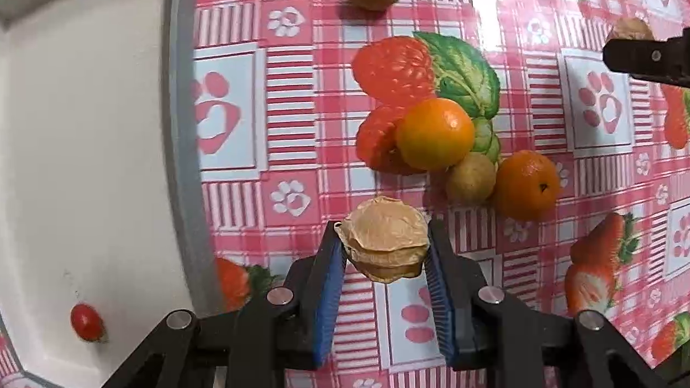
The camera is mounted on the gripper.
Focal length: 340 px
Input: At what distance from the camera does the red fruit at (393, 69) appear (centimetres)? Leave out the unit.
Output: 17.8
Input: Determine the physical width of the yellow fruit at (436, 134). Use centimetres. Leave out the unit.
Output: 3.6
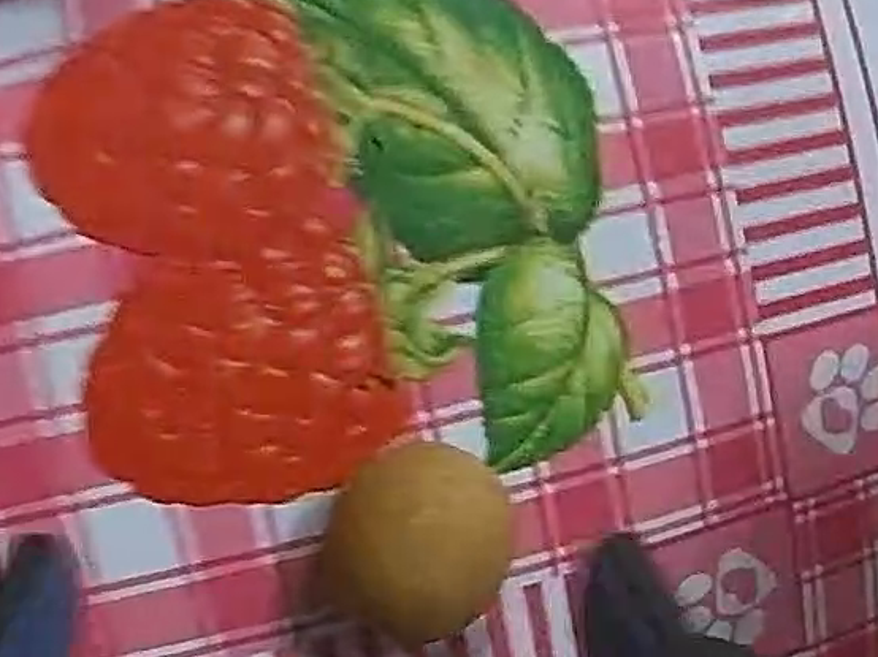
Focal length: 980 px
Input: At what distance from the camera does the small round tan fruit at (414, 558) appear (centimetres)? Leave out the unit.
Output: 12.1
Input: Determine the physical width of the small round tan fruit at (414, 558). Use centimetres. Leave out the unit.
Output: 2.4
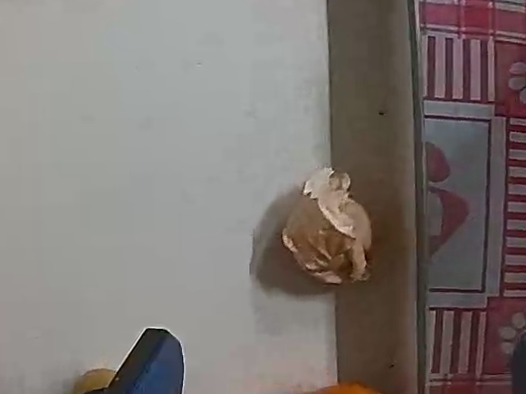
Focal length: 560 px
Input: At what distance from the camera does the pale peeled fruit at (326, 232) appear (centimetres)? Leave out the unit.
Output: 15.9
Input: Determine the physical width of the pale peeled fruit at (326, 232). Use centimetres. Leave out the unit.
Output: 2.6
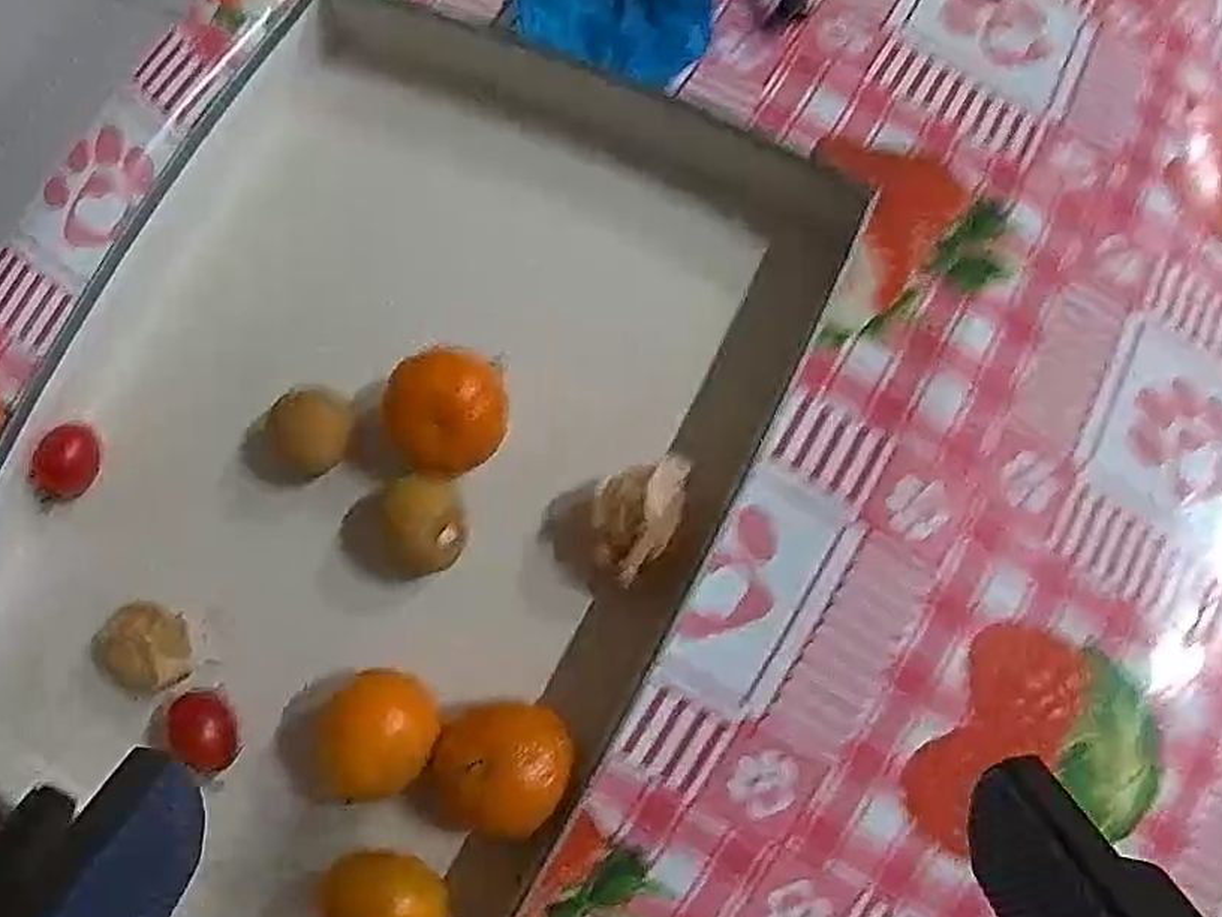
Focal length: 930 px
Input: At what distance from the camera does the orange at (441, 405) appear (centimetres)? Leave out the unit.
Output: 24.6
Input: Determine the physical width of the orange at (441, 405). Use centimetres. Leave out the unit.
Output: 3.5
